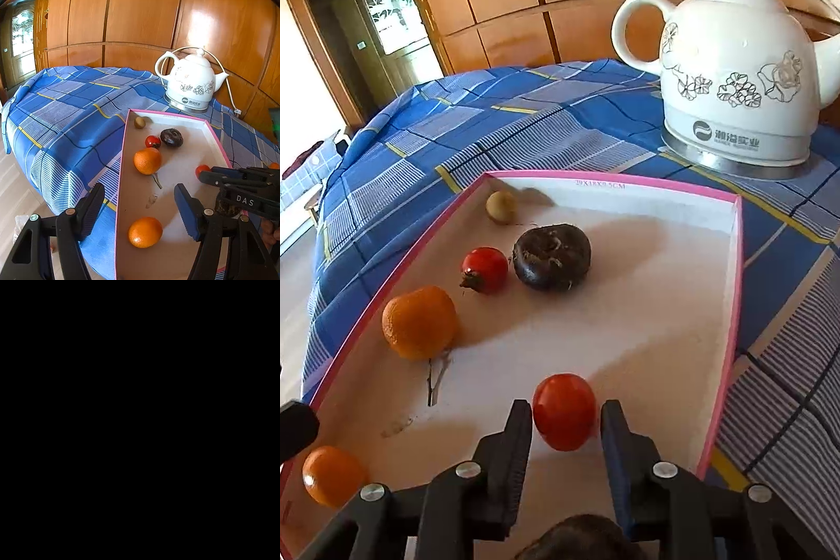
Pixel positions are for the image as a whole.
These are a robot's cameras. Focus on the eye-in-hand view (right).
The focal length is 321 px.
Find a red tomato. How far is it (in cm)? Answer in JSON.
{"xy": [565, 410], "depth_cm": 11.8}
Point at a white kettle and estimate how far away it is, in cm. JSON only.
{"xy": [734, 75], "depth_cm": 15.1}
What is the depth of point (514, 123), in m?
0.30
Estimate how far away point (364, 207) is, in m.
0.32
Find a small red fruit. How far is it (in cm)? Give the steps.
Position in the image: (483, 268)
Edges: (480, 293), (488, 247)
Size in pixels = √((488 - 480)² + (293 - 247)²) = 47 px
Real size ≈ 2.7 cm
Depth = focal length · real size / size in pixels = 321 · 2.7 / 47 = 18.4 cm
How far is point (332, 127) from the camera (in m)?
1.57
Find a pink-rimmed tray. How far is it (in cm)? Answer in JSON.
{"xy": [731, 293], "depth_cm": 13.2}
